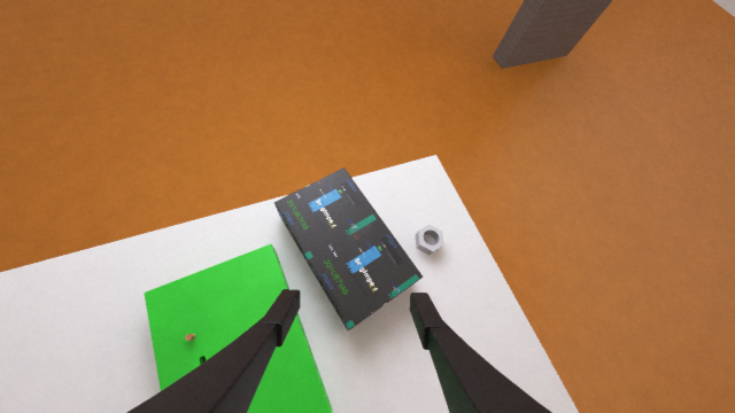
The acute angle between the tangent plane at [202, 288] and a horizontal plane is 0°.
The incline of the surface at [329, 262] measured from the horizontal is 0°.
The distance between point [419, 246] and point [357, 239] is 9 cm.
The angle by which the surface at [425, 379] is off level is 0°.
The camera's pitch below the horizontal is 64°.
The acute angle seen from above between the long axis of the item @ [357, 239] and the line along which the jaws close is 55°.
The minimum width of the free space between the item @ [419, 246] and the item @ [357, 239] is 3 cm.
